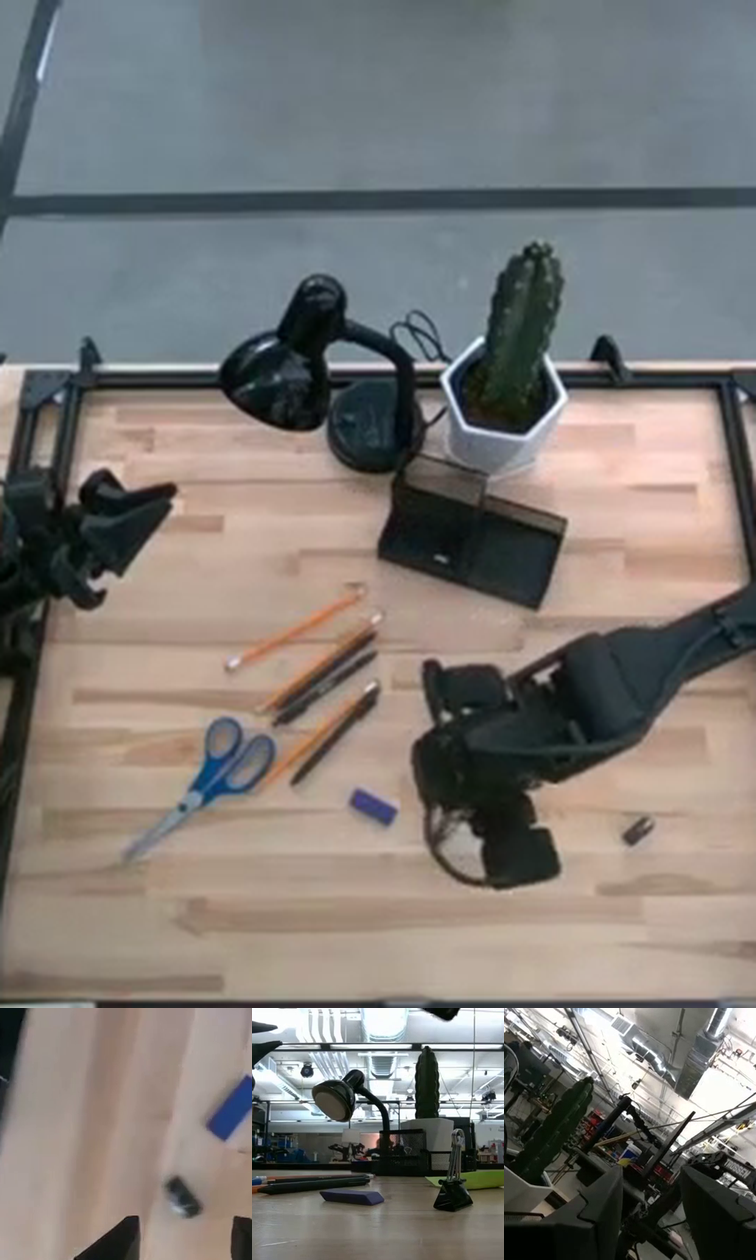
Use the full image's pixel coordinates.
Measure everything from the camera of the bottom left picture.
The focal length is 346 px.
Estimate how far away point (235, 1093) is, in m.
0.264
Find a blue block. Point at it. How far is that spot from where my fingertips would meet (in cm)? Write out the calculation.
Where the fingertips would meet: at (192, 1234), depth: about 10.9 cm
Blue block: at (234, 1107), depth: about 26.5 cm
Ahead = object depth - fingertip depth = 26.5 - 10.9 = 15.6 cm
Right of the fingertips: about 4.7 cm
Down from the fingertips: about -7.1 cm
Distance = sqrt(ahead^2 + right^2 + down^2) = sqrt(15.6^2 + 4.7^2 + (-7.1)^2) = 17.8 cm
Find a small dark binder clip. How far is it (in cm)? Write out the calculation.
Pixel: (182, 1196)
Opposite edges: (167, 1182), (194, 1216)
Size in the image = sqrt((194 - 167)^2 + (1216 - 1182)^2) = 43 px
Actual size: about 3.3 cm
Distance = focal length * actual size / size in the image = 346 * 3.3 / 43 = 26.6 cm
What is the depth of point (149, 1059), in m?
0.276
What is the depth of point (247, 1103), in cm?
26.4
